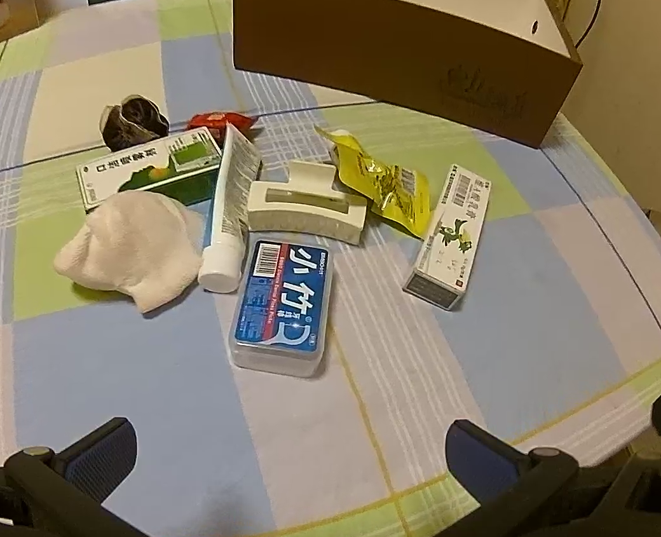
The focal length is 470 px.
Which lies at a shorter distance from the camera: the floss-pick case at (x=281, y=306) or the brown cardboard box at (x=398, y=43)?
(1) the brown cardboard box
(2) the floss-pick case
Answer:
2
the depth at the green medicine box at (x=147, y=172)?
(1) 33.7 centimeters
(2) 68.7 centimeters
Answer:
1
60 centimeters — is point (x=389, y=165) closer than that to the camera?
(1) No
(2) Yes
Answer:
2
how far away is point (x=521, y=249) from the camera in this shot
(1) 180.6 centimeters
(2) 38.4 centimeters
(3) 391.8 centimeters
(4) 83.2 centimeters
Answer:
2
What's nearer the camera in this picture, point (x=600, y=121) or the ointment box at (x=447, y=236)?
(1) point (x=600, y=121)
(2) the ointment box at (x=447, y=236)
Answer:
2
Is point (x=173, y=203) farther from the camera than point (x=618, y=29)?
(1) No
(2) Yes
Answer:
1
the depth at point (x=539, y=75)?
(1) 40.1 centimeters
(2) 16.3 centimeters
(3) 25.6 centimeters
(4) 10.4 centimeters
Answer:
1
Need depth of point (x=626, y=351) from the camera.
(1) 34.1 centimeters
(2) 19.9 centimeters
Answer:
1
